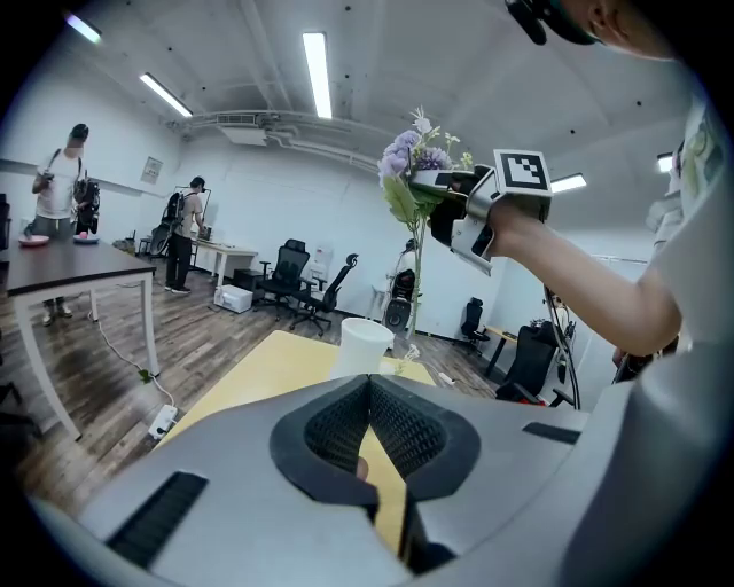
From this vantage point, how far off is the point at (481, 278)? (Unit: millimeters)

3936 mm

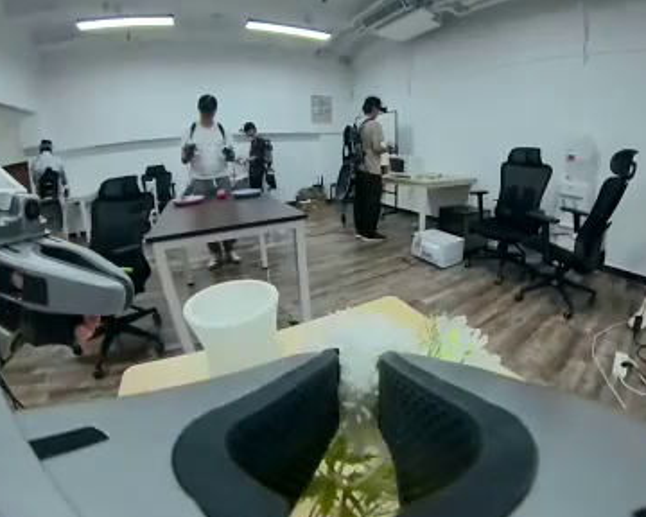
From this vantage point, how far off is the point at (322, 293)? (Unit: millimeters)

2394 mm

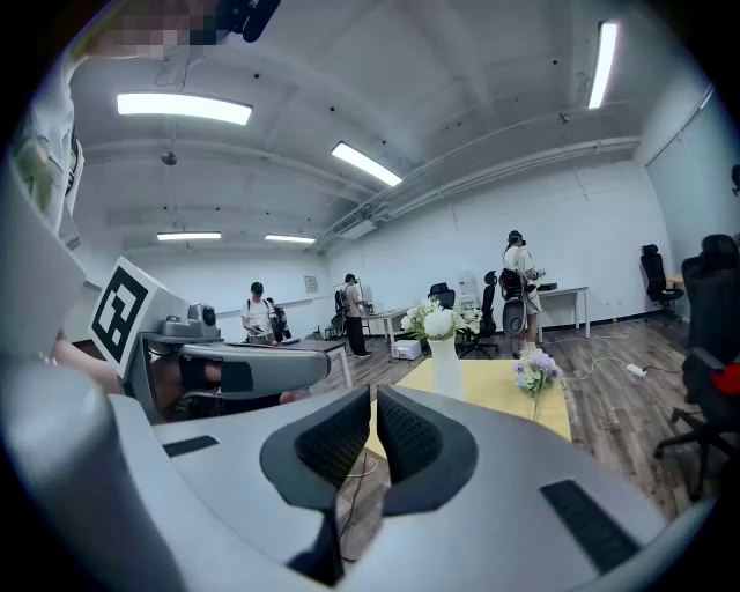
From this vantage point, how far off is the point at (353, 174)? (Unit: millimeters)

3255 mm

